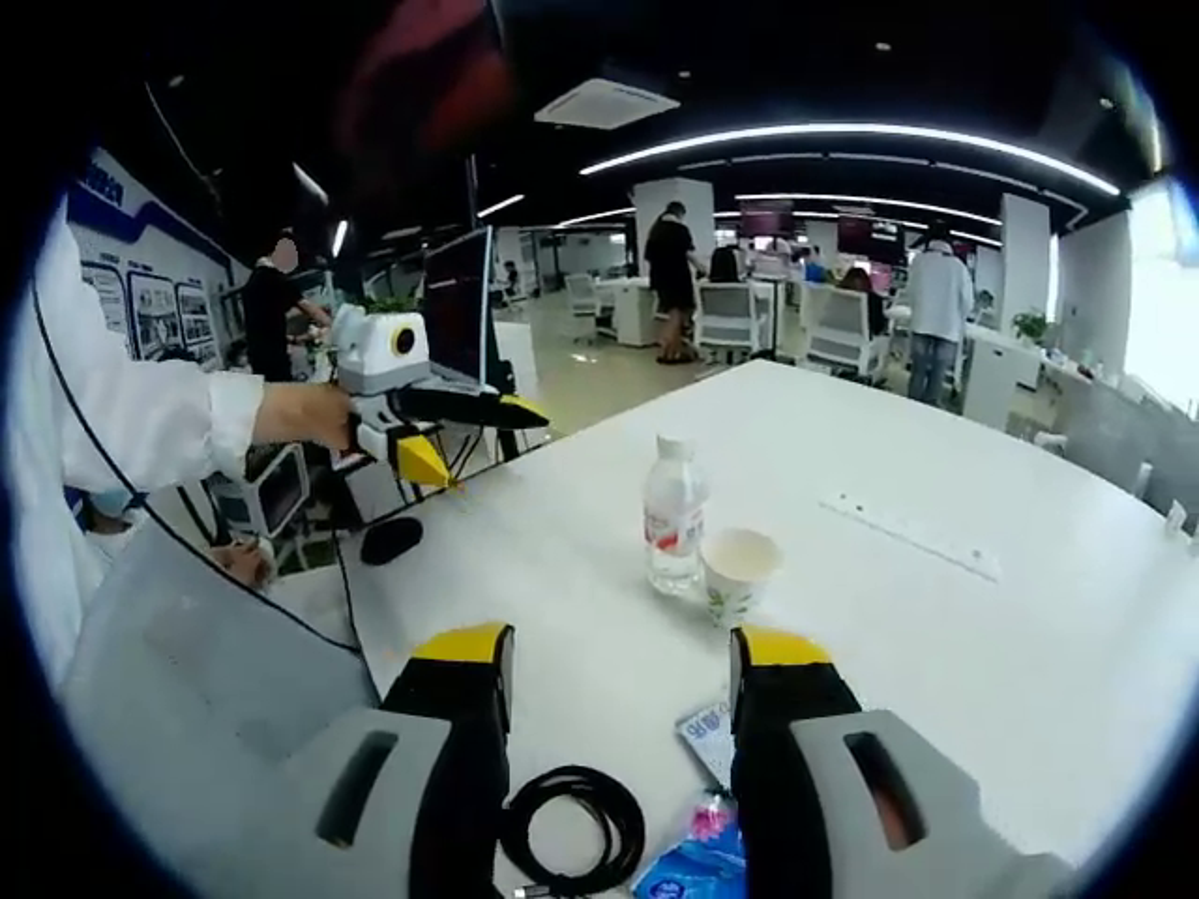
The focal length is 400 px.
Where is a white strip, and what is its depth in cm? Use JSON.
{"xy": [755, 132], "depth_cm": 300.6}
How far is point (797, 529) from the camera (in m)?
0.465
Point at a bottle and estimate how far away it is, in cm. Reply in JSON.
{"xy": [677, 486], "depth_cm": 34.2}
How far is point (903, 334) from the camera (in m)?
2.156
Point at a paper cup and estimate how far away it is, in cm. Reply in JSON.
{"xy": [742, 557], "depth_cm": 33.2}
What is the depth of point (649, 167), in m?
4.639
